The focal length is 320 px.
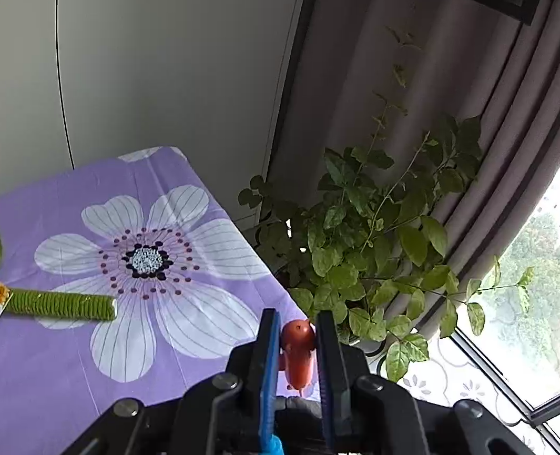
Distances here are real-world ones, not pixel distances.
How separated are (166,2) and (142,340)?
0.580 metres

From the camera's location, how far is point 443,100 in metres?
0.535

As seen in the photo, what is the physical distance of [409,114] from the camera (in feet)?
1.898

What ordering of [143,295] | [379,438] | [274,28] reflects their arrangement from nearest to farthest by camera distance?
[379,438] → [143,295] → [274,28]

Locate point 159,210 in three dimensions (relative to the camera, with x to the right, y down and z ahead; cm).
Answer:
(-14.6, -2.2, 37.2)

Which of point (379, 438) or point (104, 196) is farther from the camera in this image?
point (104, 196)

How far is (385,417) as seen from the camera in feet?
0.203

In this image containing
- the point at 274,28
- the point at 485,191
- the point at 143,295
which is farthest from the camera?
the point at 274,28

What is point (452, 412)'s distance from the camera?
0.062 metres

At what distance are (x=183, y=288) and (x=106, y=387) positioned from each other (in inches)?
4.84

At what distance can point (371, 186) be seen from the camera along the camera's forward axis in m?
0.548

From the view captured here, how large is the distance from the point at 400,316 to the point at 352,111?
469mm

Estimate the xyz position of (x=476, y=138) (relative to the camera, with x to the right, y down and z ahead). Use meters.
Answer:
(0.363, -0.171, 0.506)

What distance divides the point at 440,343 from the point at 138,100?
3.529 feet

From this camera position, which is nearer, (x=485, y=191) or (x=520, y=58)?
(x=520, y=58)

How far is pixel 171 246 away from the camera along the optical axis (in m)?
0.337

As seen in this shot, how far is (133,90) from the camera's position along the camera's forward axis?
570 millimetres

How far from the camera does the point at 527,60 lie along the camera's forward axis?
370mm

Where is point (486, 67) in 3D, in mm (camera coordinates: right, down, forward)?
(360, -291, 438)

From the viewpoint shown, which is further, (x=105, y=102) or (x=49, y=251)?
(x=105, y=102)

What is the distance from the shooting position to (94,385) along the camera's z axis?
0.212 meters

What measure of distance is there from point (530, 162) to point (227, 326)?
0.545 m

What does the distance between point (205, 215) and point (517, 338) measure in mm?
973
